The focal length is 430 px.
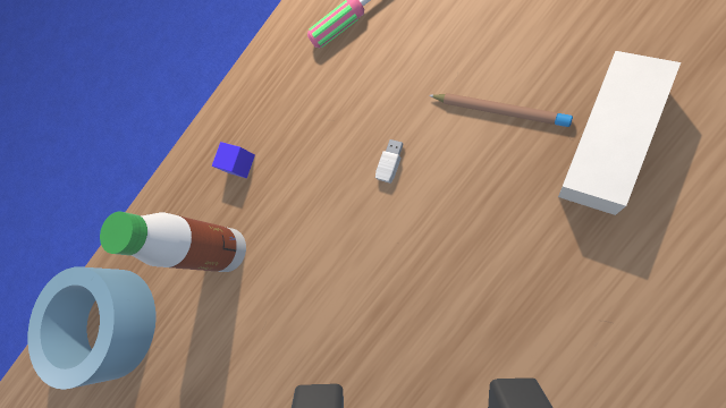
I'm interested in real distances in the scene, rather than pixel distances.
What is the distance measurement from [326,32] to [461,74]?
13.6cm

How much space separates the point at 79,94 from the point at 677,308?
83.67 inches

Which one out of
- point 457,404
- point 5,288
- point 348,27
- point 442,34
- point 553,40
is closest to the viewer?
point 457,404

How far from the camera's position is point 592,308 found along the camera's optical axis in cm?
30.1

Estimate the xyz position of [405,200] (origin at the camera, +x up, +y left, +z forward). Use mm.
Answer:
(3, -36, 364)

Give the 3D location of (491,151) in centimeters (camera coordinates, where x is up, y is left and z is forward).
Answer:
(4.3, -10.5, 34.7)

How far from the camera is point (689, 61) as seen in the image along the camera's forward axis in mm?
312

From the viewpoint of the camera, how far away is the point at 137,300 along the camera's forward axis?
41.3 cm

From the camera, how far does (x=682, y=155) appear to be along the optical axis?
11.87 inches

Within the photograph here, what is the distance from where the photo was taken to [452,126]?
0.363 m

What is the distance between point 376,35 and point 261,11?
131.6cm

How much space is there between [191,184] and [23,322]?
5.600 feet

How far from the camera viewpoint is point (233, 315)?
39.8 cm

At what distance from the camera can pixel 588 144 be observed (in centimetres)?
29.2

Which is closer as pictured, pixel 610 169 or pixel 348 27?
pixel 610 169

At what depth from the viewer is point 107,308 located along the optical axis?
388 millimetres

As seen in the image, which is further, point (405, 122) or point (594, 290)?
point (405, 122)
